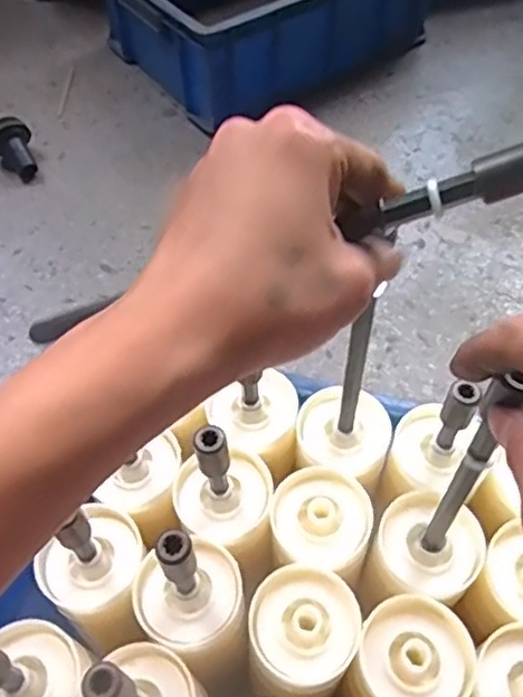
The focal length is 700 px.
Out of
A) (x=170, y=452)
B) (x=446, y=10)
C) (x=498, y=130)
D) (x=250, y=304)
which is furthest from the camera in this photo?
(x=446, y=10)

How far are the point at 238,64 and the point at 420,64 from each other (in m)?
0.316

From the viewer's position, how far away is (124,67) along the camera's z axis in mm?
992

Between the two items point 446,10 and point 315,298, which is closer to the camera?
point 315,298

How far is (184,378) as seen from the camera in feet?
0.692

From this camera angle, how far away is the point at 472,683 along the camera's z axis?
36.5cm

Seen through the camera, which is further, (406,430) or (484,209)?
(484,209)

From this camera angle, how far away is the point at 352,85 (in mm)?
967

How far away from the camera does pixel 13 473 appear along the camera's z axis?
192 mm

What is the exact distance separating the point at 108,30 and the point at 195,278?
36.76 inches

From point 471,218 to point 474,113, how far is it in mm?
205

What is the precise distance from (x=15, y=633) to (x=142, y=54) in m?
0.782

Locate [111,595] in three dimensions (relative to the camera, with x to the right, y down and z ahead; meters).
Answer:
(-0.084, 0.138, 0.397)

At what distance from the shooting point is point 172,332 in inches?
8.23

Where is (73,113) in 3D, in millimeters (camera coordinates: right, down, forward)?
(-257, -321, 936)

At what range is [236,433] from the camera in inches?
17.89

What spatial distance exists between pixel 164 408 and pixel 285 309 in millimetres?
49

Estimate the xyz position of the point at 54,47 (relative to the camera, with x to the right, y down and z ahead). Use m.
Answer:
(-0.318, -0.462, 1.047)

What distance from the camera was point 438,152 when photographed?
2.886 ft

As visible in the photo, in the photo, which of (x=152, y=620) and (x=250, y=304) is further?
(x=152, y=620)

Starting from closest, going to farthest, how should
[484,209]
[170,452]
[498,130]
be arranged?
[170,452] < [484,209] < [498,130]

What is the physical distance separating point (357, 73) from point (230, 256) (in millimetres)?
850

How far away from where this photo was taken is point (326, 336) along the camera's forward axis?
0.239 meters
